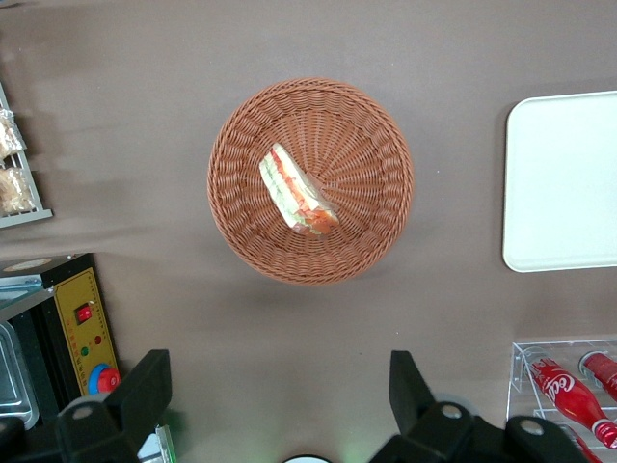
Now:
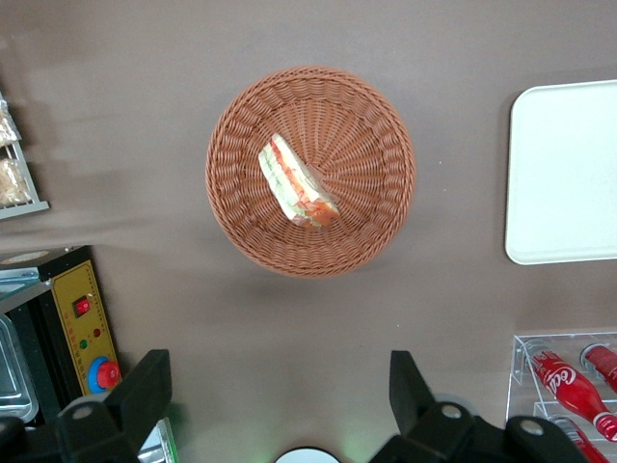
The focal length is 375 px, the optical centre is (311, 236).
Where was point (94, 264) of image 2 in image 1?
[96, 272]
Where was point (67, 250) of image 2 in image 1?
[69, 257]
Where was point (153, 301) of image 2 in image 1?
[154, 308]
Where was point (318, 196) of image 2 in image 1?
[318, 204]
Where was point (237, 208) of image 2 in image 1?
[238, 216]
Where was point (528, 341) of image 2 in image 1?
[527, 349]
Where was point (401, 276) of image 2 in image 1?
[400, 283]
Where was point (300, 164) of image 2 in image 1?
[300, 173]
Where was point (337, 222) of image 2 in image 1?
[337, 230]
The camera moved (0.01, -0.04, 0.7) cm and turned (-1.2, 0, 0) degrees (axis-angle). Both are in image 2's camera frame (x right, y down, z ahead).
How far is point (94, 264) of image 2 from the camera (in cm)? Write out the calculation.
In image 1: (96, 272)
Lens distortion: small
Without the rotation = (96, 272) rotated by (1.2, 0, 0) degrees = (96, 264)
Disparity in x = 96 - 94 = 2 px, too small to triangulate
Estimated depth ≈ 62.5 cm
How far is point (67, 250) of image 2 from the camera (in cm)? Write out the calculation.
In image 1: (69, 257)
Lens distortion: small
Without the rotation = (69, 257) rotated by (1.2, 0, 0) degrees = (69, 249)
Disparity in x = 69 - 67 = 2 px, too small to triangulate
Estimated depth ≈ 57.9 cm
